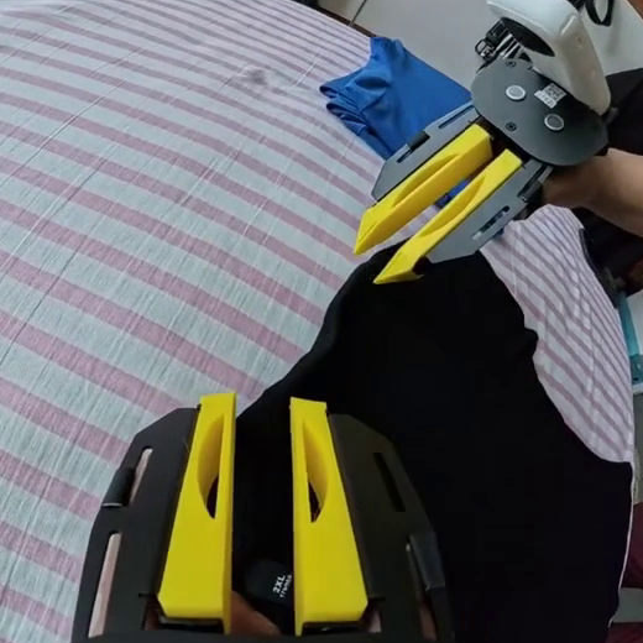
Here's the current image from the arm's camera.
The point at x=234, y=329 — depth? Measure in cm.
20.7 cm.
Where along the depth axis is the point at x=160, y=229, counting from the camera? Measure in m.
0.214 m.
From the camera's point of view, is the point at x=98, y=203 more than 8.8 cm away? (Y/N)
Y.
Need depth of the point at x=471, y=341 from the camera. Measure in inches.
12.1 in.
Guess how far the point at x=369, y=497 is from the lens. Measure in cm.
8.0 cm.
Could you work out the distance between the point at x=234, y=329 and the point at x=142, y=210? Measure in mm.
106 mm.
